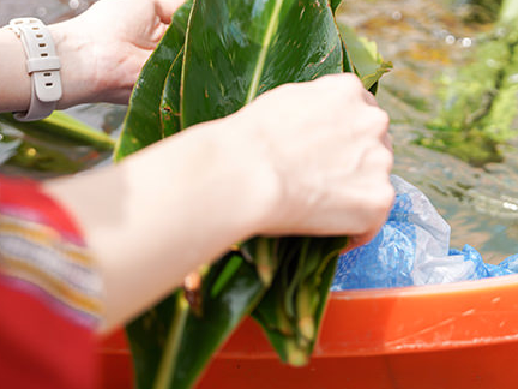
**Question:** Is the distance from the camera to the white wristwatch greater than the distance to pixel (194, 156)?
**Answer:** Yes.

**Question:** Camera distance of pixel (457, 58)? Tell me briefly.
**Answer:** Approximately 127.0 centimetres.

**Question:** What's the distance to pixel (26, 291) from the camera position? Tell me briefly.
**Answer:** About 67.0 centimetres from the camera.

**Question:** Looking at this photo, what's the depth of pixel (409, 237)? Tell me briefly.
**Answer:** About 89.4 centimetres.

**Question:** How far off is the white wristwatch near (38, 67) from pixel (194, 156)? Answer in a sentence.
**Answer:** It comes to 24.6 centimetres.

